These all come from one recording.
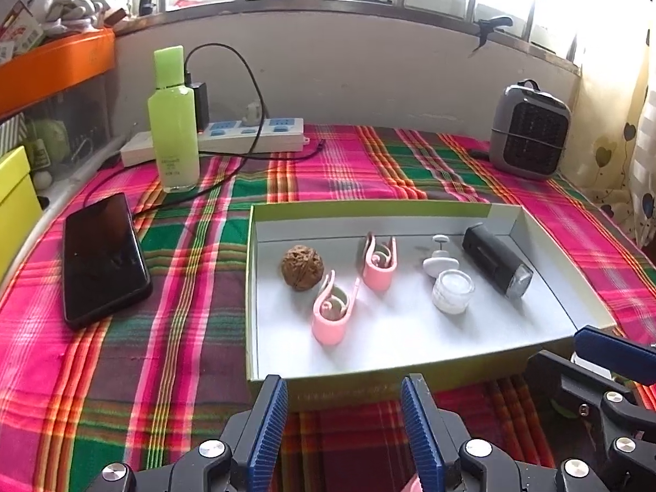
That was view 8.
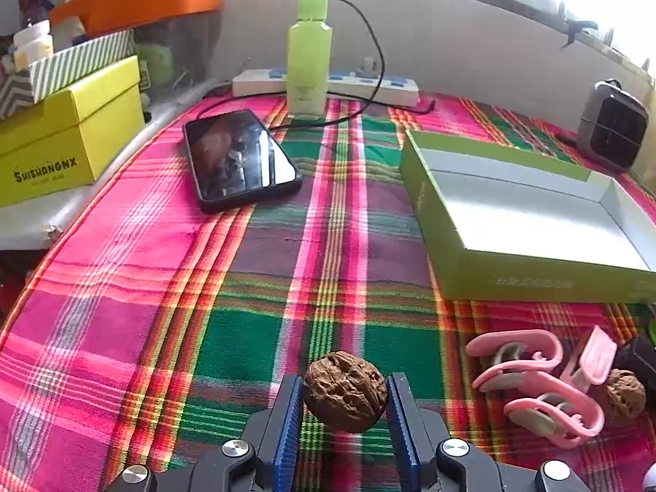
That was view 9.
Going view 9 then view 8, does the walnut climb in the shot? Yes.
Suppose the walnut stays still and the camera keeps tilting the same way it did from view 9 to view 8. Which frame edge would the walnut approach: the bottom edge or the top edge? The top edge.
